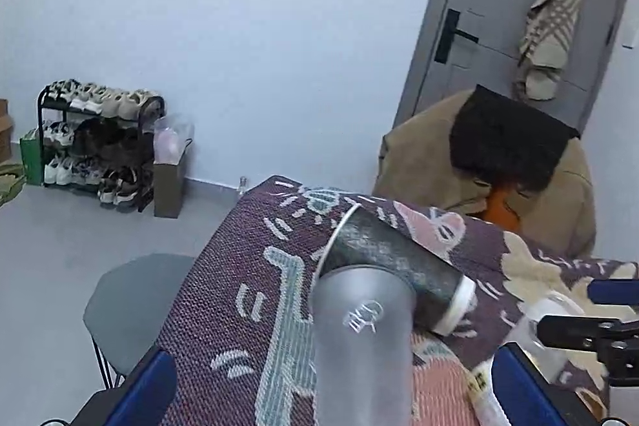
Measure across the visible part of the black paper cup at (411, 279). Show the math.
True size ~ 13.7 cm
Edges: (331, 237), (467, 309)
Apparent size = sqrt((467 - 331)**2 + (309 - 237)**2) = 154 px
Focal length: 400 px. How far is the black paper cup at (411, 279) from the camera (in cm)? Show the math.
Depth = focal length * true size / apparent size = 400 * 13.7 / 154 = 35.6 cm
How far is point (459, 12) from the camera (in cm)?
138.0
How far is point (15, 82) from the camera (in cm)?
156.5
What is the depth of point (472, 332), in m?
0.384
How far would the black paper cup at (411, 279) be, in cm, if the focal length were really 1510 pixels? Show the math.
Depth = focal length * true size / apparent size = 1510 * 13.7 / 154 = 134.3 cm
